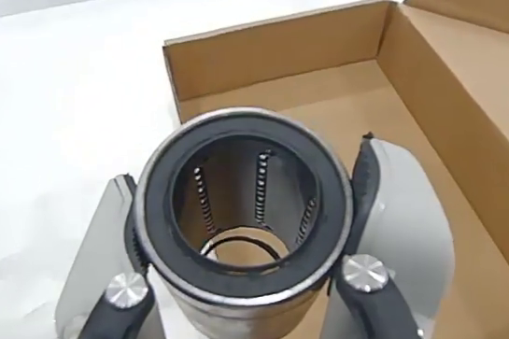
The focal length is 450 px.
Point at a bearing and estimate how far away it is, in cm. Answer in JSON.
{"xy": [239, 308], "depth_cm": 9.7}
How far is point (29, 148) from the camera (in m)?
0.392
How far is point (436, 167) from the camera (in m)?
0.365
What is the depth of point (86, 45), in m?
0.468
